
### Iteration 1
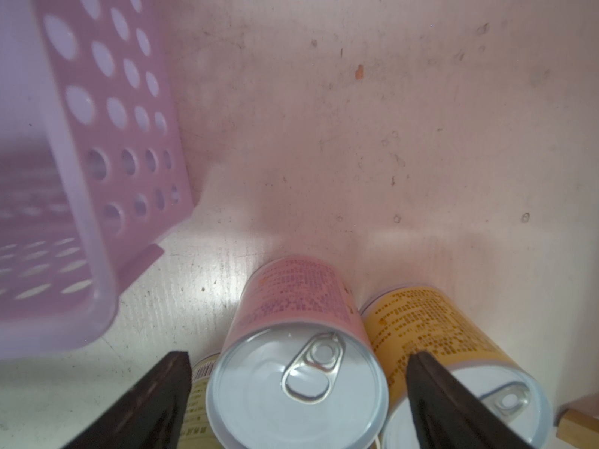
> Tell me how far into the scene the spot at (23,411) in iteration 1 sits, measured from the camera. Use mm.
184
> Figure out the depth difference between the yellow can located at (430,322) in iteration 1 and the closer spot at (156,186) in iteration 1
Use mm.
25

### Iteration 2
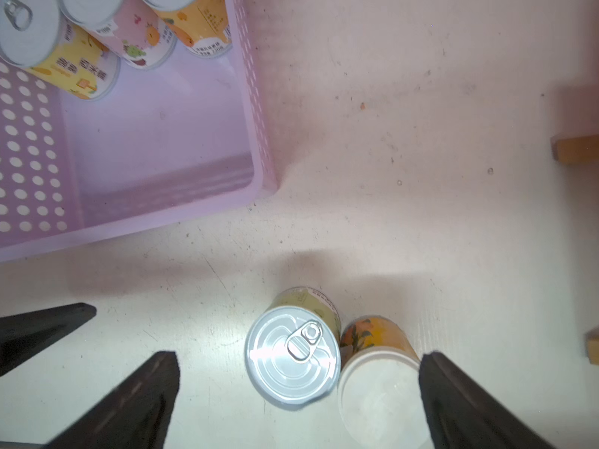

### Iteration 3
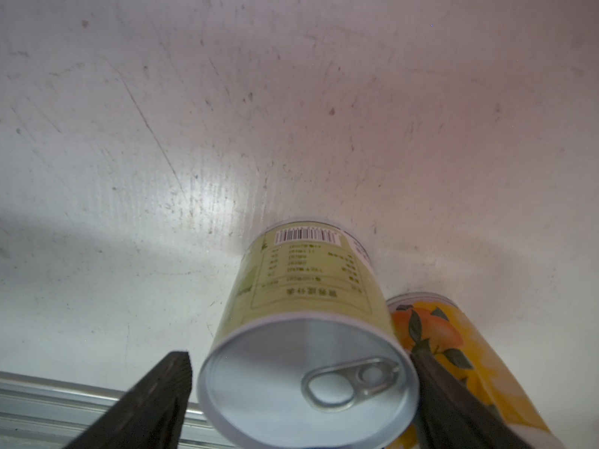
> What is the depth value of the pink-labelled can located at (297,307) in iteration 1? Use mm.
105
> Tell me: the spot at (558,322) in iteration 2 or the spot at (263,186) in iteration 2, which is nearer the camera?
spot at (263,186) in iteration 2
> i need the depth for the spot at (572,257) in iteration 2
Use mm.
214
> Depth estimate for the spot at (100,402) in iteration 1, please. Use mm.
183
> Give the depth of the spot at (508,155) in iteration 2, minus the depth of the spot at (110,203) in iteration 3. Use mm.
97
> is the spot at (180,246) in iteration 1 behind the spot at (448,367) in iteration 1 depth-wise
Yes.
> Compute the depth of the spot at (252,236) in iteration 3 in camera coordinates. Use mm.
131
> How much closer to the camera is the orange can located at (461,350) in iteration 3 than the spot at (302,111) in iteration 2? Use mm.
144
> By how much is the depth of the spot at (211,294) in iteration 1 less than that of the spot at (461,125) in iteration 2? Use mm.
69
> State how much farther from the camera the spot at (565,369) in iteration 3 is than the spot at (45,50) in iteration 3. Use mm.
68
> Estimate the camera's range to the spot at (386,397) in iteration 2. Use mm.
170
